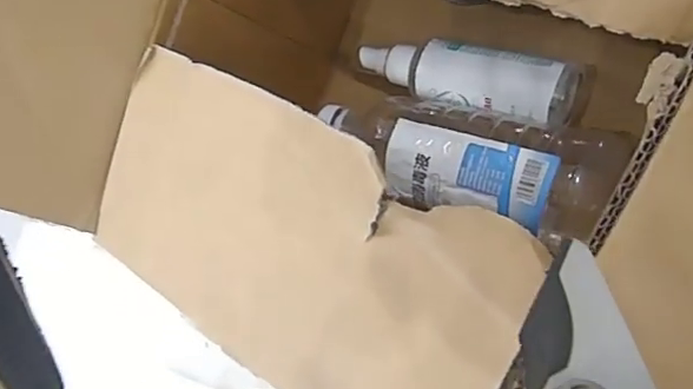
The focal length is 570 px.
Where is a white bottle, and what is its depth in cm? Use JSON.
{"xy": [514, 84], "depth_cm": 31.4}
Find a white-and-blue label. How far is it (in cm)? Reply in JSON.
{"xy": [435, 166], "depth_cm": 31.0}
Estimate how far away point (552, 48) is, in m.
0.332
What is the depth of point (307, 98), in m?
0.408
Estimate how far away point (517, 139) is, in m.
0.291
